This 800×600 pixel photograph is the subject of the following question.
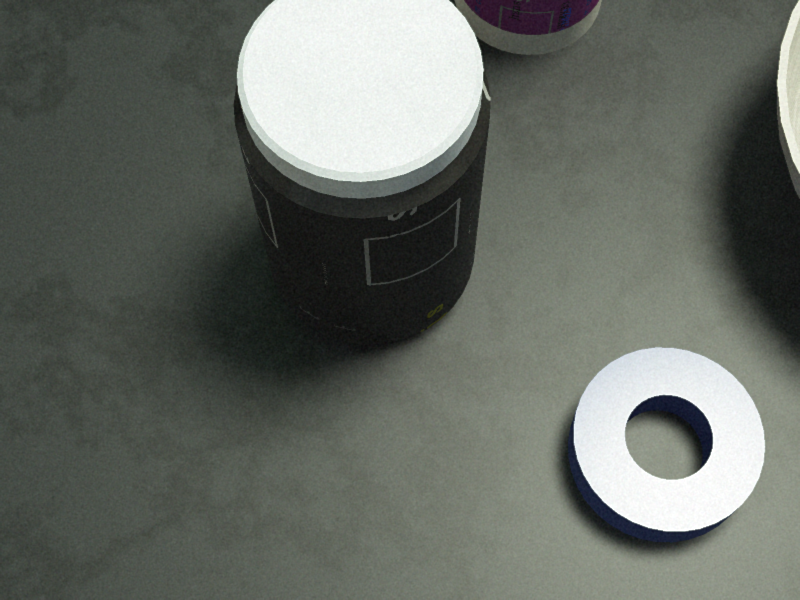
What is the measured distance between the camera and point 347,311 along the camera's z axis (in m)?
0.48

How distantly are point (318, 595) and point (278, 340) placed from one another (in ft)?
0.33

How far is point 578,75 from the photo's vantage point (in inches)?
21.97

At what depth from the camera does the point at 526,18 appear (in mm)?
537

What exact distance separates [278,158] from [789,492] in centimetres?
23.3

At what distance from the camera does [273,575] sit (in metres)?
0.48

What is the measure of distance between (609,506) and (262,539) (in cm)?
12.6

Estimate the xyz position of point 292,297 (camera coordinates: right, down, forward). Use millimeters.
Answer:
(-40, -1, 495)

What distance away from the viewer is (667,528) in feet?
1.53

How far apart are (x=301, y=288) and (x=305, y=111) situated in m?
0.10

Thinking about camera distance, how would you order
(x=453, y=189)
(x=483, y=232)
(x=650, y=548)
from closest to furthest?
(x=453, y=189)
(x=650, y=548)
(x=483, y=232)

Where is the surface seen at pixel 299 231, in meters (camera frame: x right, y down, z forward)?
(-0.032, -0.022, 0.426)

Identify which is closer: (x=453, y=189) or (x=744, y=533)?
(x=453, y=189)

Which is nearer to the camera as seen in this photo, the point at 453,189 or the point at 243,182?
the point at 453,189

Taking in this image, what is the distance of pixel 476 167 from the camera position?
0.42m

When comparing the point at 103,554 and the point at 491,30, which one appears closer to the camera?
the point at 103,554

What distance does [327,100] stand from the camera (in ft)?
1.30

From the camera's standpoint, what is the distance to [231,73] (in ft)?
1.84

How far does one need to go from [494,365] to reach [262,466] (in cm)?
9.6

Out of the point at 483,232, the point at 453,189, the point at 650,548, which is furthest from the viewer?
the point at 483,232

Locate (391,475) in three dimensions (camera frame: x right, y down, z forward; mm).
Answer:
(-3, 65, 494)

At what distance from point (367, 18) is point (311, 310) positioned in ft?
0.41

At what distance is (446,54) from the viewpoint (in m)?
0.40
